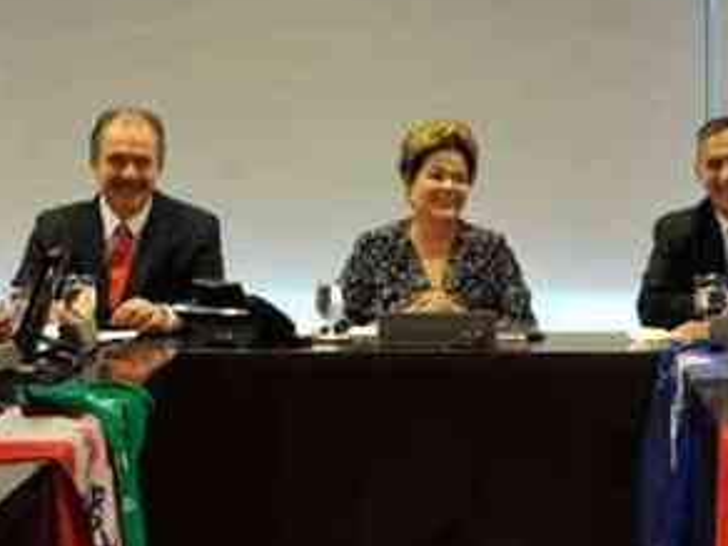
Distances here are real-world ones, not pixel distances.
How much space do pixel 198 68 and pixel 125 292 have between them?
7.09 ft

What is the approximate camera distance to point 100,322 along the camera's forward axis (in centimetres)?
633

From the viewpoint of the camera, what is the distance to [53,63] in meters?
8.45

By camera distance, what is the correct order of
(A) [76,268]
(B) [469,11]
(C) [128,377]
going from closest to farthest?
(C) [128,377] → (A) [76,268] → (B) [469,11]

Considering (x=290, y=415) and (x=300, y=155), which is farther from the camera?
(x=300, y=155)

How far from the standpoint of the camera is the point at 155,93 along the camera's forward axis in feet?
27.6

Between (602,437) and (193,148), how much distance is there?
317 cm

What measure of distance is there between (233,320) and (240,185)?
2.44 metres

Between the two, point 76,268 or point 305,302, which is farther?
point 305,302

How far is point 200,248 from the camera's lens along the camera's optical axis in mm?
6427

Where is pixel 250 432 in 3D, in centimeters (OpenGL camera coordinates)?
(-28, -39, -566)

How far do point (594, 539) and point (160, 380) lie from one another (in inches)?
44.2

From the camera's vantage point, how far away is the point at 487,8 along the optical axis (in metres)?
8.34

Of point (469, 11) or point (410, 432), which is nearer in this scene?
point (410, 432)

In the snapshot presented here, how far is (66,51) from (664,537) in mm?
4073

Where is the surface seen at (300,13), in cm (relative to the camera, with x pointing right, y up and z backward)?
(-23, 93, -839)

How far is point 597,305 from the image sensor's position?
8.46 m

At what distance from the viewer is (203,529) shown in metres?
5.63

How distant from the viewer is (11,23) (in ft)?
27.8

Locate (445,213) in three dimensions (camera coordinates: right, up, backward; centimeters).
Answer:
(22, 16, -628)

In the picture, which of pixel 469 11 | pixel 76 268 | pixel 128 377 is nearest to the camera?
pixel 128 377

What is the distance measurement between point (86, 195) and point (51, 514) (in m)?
4.73

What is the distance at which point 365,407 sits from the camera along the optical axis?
5662 millimetres
